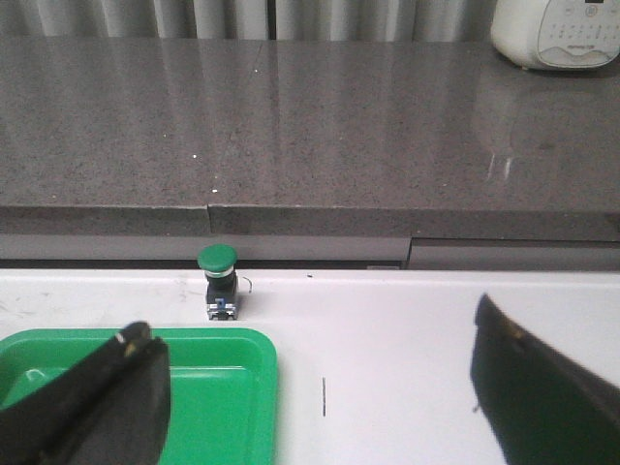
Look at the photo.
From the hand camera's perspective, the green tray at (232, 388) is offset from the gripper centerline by 0.225 meters down.
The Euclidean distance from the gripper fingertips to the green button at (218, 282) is 0.372 meters.
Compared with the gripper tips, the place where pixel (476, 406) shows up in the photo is lower.
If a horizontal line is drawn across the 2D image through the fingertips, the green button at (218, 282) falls above it.
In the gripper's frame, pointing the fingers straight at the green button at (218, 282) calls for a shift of 0.094 meters left and 0.153 meters down.
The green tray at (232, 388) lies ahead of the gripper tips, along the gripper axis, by 0.256 meters.
